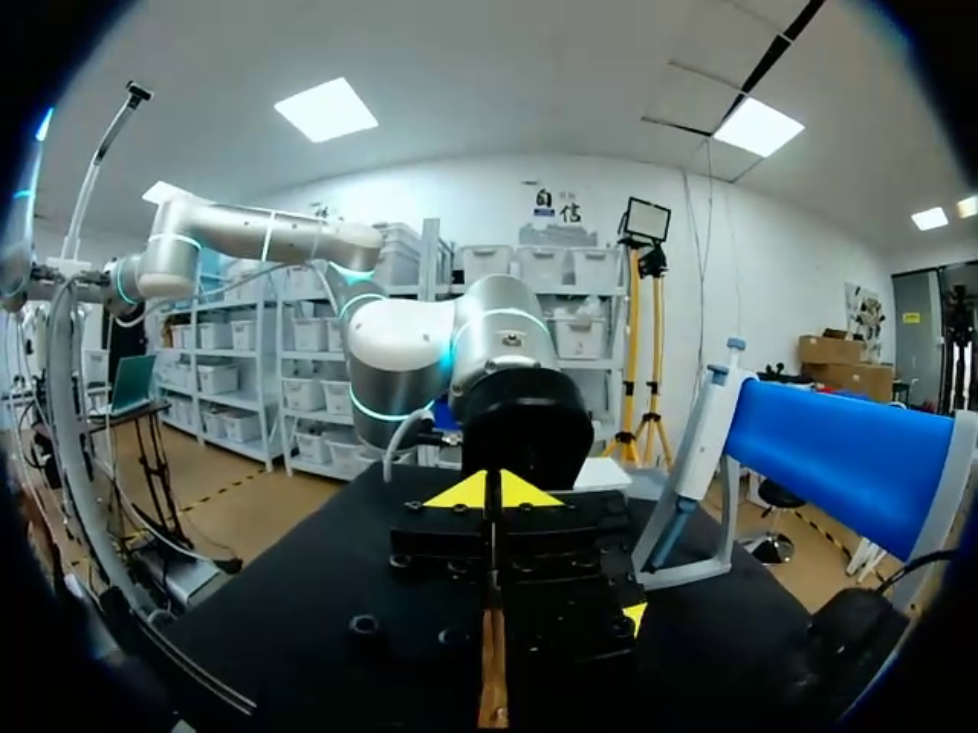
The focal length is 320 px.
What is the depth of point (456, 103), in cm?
166.5
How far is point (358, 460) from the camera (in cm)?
179.8
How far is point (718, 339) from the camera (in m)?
2.198
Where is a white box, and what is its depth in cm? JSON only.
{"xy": [483, 260], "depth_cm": 179.8}
